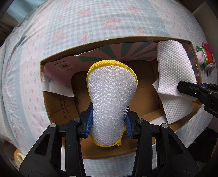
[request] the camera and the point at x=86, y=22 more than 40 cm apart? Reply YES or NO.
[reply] NO
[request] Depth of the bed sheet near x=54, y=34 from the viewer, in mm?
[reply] I'd say 199 mm.
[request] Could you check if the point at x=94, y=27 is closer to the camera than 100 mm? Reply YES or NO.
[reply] NO
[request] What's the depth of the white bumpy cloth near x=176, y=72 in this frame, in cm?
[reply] It's about 10.5 cm away.
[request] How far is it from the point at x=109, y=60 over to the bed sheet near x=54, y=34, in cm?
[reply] Close to 25.9 cm.
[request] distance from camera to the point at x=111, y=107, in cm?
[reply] Looks like 8.0 cm.
